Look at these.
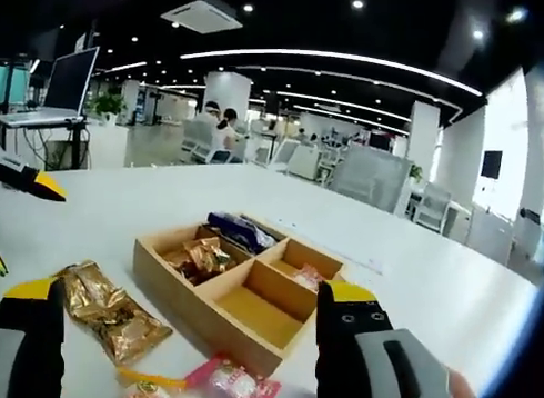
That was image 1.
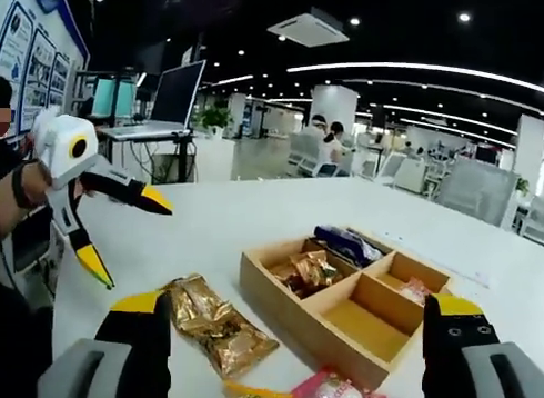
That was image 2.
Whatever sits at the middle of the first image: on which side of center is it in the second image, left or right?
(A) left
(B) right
(B)
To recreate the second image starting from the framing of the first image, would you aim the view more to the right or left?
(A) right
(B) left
(B)
